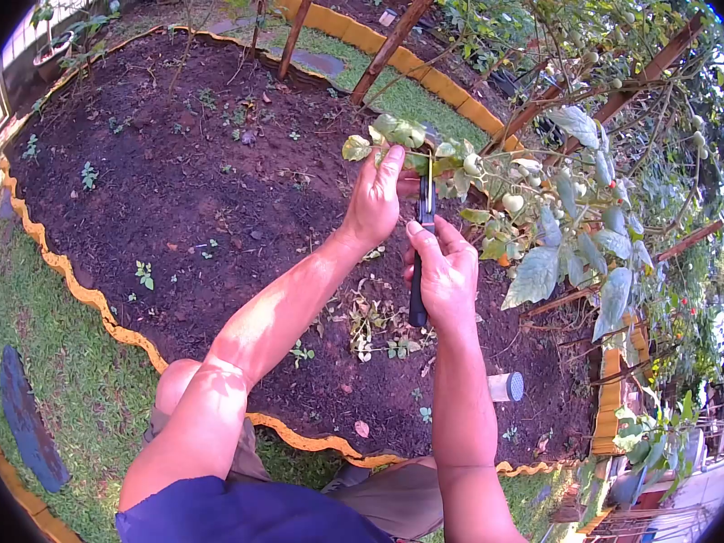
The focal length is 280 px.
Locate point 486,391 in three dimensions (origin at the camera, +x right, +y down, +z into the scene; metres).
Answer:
(0.149, 0.146, 0.289)

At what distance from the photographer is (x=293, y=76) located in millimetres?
822

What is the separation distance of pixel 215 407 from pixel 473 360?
0.280m

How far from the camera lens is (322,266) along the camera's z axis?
0.311 m

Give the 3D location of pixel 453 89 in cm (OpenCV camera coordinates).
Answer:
(55.1, -110.3, 135.4)

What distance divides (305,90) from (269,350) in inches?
37.03

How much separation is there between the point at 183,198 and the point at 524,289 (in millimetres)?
746

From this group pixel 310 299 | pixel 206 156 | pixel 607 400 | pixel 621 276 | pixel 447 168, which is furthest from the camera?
pixel 607 400

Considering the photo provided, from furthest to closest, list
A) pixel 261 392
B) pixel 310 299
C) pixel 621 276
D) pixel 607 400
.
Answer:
1. pixel 607 400
2. pixel 261 392
3. pixel 310 299
4. pixel 621 276

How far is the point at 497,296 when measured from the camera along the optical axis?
988mm

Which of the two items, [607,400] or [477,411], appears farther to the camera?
[607,400]

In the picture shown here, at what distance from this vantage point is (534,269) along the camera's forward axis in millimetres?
131

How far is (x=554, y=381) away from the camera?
1018 mm

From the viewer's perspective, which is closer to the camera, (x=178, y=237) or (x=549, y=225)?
(x=549, y=225)

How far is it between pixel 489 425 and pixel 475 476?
0.072 meters

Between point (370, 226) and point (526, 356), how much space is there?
3.750 ft

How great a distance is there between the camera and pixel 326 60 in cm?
112.3

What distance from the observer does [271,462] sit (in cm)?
60.3

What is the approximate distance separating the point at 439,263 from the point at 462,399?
164mm

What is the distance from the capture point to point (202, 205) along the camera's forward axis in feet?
1.994

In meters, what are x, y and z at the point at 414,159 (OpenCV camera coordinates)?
(0.059, -0.127, 0.295)

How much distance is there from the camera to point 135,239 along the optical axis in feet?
1.653
